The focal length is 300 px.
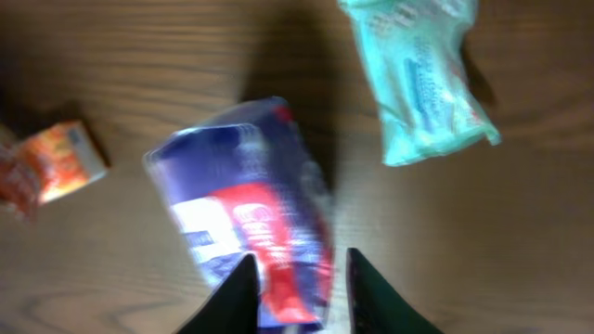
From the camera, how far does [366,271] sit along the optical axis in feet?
0.247

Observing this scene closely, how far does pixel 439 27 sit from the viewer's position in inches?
7.11

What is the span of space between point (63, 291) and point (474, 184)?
0.441m

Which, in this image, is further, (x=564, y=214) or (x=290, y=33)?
(x=564, y=214)

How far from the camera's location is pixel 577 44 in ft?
0.674

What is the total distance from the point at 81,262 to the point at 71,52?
0.217 m

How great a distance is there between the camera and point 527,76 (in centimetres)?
21.5

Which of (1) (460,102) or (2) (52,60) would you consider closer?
(1) (460,102)

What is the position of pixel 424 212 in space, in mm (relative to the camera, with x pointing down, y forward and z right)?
(41, 259, 112)

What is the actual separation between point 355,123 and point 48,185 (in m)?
0.264

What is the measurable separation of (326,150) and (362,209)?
0.204 feet

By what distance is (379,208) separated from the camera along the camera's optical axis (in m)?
0.262

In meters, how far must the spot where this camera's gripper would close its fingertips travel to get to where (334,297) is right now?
0.231

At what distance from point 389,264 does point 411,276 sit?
0.025 metres

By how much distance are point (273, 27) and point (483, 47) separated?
15.2cm

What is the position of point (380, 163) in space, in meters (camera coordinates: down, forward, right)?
(-0.002, 0.249, 0.071)

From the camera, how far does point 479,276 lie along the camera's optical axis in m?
0.275

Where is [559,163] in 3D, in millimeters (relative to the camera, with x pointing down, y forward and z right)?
(-2, 233, 207)

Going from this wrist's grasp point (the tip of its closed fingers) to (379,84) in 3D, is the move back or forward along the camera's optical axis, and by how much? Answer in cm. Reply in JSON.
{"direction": "forward", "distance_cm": 10.8}

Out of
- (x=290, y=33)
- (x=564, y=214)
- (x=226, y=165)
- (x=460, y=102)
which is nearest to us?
(x=226, y=165)

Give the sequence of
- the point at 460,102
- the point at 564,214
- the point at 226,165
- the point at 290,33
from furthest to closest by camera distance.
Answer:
the point at 564,214 → the point at 290,33 → the point at 460,102 → the point at 226,165

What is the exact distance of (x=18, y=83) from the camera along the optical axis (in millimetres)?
261

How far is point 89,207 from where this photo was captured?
0.297m

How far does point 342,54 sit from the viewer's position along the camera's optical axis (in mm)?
224

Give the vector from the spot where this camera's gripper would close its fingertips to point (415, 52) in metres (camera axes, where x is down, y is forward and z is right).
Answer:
(-0.104, 0.087, 0.074)

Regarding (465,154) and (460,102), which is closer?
(460,102)

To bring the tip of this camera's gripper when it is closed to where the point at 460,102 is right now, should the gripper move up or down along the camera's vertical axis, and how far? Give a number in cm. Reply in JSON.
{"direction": "up", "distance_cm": 7.4}
